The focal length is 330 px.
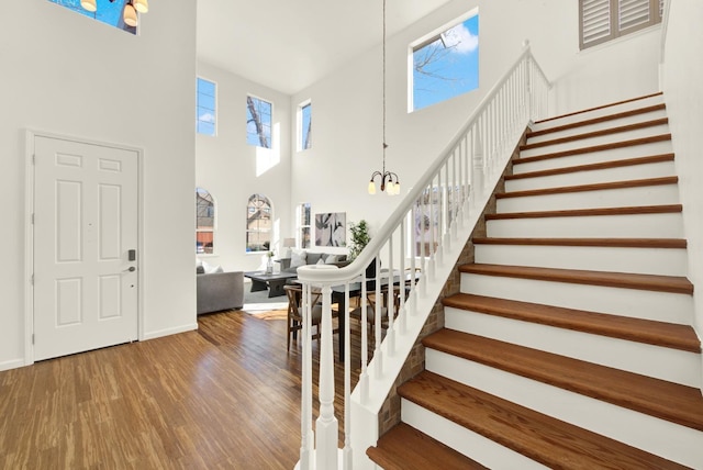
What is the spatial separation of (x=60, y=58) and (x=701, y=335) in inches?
206

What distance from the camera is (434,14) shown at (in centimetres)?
602

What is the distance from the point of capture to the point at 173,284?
13.3 ft

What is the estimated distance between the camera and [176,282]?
409 cm

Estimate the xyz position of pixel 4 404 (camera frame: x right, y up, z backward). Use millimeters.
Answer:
(-2567, -1257, -2426)

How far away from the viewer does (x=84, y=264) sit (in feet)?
11.2

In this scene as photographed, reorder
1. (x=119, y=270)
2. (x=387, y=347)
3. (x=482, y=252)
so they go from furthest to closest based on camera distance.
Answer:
(x=119, y=270) > (x=482, y=252) > (x=387, y=347)

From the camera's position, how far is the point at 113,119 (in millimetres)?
3646

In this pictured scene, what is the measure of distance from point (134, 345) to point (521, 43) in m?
6.60

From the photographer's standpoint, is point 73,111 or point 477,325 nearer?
point 477,325

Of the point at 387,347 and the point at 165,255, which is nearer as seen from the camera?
the point at 387,347

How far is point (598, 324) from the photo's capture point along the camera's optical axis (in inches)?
57.2

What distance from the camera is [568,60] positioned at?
14.8 ft

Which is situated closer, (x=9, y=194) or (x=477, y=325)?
(x=477, y=325)

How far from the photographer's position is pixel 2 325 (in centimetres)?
302

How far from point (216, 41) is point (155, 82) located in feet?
12.4

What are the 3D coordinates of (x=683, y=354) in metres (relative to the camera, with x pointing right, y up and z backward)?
(1.28, -0.46, -1.26)

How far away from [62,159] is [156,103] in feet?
3.86

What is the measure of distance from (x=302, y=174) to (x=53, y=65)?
6.00 meters

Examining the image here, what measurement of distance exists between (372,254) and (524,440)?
923 mm

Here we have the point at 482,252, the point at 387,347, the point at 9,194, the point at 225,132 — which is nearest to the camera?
the point at 387,347

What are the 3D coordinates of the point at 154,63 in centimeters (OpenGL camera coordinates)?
(-235, 205, -390)

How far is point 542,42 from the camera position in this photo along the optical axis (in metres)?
4.76
